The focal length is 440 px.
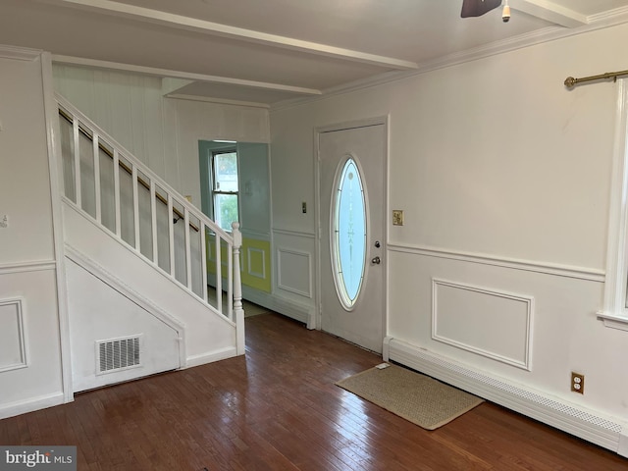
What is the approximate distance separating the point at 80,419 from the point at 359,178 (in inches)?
108

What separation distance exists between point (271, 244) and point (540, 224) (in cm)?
309

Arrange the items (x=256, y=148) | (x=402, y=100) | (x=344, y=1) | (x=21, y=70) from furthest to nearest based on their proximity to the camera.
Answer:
(x=256, y=148)
(x=402, y=100)
(x=21, y=70)
(x=344, y=1)

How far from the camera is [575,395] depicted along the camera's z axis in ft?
8.49

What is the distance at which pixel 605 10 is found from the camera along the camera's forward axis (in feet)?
7.34

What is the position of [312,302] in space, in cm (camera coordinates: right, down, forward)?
(-2, 70, 460)

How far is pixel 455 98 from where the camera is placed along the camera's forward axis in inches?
121

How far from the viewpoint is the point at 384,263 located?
12.3 ft

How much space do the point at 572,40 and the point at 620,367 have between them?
1805 millimetres

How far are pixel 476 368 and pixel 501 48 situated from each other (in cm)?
211

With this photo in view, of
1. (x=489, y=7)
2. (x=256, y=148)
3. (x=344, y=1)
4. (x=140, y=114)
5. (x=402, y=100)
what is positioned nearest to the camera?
(x=489, y=7)

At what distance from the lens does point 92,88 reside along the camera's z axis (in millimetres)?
3859

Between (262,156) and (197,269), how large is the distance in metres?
1.49

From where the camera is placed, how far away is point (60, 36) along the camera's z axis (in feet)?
8.47

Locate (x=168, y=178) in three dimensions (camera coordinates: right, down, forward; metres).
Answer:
(-1.42, -0.56, 4.34)

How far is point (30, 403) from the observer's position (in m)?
2.90

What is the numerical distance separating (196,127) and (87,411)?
2.75 metres

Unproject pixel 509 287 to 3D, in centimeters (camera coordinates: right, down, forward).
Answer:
(126, 33, 286)

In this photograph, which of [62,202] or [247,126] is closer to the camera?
[62,202]

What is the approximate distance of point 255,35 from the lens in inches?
98.3

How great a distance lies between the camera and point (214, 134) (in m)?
4.57

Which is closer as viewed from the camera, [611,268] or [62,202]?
[611,268]

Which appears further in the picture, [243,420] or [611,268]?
[243,420]
